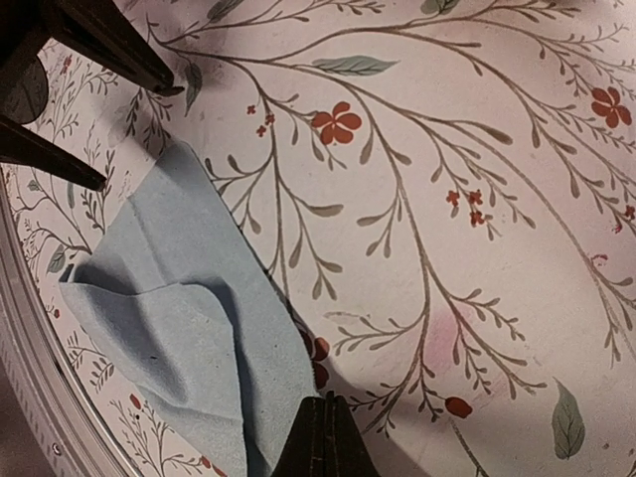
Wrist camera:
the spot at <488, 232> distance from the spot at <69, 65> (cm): 29
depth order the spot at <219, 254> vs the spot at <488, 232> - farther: spot at <219, 254>
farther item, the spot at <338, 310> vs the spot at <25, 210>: spot at <25, 210>
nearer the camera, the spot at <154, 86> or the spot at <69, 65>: spot at <154, 86>
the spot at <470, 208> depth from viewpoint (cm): 9
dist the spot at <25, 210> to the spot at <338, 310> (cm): 26
